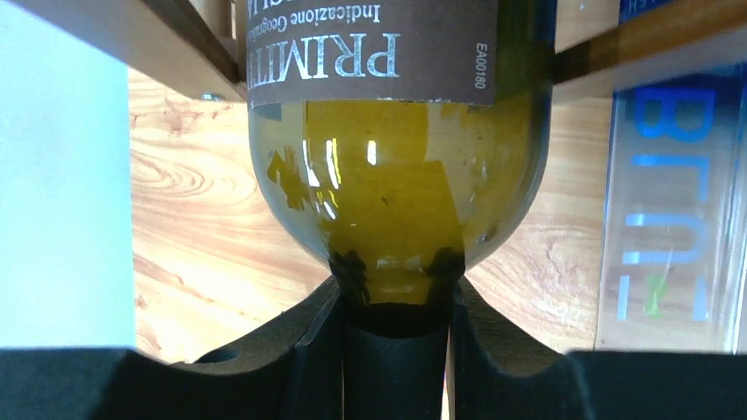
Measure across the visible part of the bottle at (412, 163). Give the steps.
Actual span ≈ 7.4 cm
Edges: (253, 163), (544, 163)
Span in pixels = 544 - 253 = 291 px
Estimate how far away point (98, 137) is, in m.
0.510
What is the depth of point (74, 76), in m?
0.487
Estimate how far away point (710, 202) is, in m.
0.202
